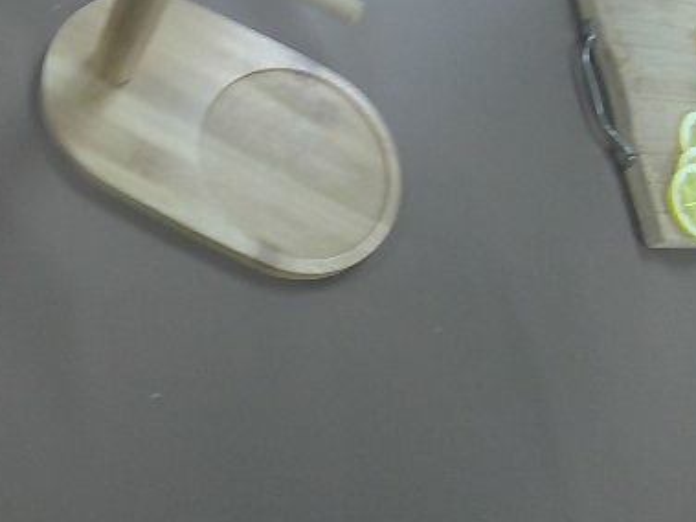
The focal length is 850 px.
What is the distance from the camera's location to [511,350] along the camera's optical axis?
527mm

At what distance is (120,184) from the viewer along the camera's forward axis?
1.430 feet

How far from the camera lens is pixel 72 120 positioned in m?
0.435

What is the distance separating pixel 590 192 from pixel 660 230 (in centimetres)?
5.2

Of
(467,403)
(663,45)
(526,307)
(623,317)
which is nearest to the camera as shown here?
(467,403)

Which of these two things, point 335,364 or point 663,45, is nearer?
point 335,364

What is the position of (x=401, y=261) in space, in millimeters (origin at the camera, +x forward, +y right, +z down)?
(512, 31, 0)

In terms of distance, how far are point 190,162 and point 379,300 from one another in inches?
5.27

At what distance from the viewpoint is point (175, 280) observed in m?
0.443

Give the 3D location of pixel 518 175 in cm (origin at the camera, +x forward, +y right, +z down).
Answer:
(57.9, 11.3, -5.7)

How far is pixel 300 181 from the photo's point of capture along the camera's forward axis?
488 millimetres

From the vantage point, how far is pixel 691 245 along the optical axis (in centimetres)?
61.2

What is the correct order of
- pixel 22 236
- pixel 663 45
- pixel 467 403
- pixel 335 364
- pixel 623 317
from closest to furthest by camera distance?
pixel 22 236 < pixel 335 364 < pixel 467 403 < pixel 623 317 < pixel 663 45

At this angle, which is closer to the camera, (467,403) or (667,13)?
(467,403)

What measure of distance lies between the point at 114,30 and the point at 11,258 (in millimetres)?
124

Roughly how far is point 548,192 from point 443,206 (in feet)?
0.290

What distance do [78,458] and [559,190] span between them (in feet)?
1.189

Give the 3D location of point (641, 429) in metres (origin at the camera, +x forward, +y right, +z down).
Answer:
(0.554, 0.183, 0.105)

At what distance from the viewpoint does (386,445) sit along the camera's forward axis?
0.467 metres

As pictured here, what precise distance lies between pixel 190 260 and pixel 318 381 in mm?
95

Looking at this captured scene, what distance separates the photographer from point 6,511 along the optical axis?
1.216 feet

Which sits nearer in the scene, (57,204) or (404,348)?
(57,204)

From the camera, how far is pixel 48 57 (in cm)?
44.0
